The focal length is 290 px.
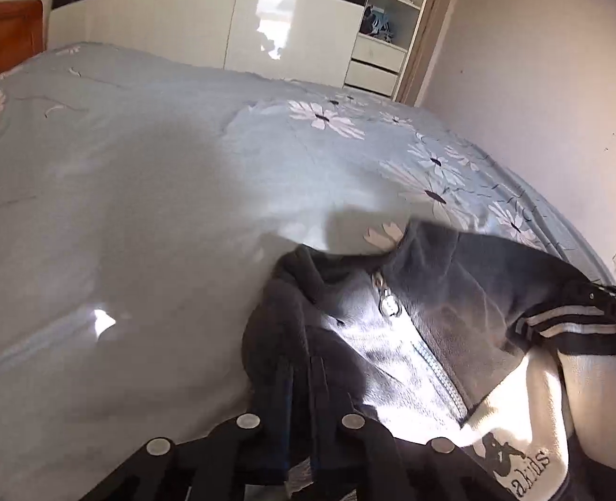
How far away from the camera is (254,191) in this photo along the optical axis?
0.388m

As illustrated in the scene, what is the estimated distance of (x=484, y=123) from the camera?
2161 mm

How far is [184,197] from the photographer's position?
35.0 cm

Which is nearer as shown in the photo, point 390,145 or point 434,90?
point 390,145

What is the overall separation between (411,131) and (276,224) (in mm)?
762

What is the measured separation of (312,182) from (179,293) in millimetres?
271

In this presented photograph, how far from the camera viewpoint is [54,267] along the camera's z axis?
224 mm

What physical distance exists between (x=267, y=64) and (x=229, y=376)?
165.0 cm

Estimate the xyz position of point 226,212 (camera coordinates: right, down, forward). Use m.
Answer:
(-0.098, -0.046, 0.339)

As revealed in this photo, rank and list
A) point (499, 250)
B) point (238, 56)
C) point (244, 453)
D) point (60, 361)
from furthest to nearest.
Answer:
point (238, 56), point (499, 250), point (60, 361), point (244, 453)

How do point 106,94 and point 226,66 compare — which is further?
point 226,66

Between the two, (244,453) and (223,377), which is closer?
(244,453)

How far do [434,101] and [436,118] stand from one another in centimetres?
196.0

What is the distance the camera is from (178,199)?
0.344 m

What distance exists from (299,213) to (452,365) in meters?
0.247

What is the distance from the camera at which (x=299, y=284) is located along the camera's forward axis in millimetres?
229

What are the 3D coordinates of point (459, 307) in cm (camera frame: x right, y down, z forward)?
(14.6, 5.1, 24.8)

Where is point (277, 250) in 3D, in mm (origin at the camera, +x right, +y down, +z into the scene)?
(-32, 0, 304)

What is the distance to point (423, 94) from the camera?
2.951 m

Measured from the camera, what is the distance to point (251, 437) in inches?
2.57

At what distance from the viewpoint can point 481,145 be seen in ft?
7.361

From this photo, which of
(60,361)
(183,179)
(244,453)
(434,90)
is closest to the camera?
(244,453)

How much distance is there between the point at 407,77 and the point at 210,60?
8.814 ft
